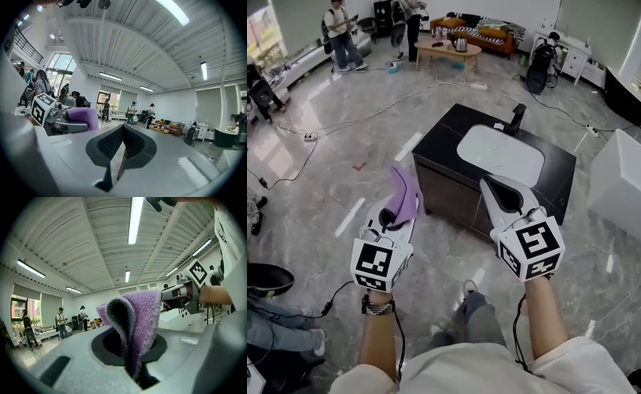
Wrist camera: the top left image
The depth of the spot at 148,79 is 308 centimeters.
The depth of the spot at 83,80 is 383 centimeters.
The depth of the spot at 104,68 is 254 centimeters.
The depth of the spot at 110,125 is 301 centimeters.
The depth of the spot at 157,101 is 432 centimeters.
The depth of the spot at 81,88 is 377 centimeters.
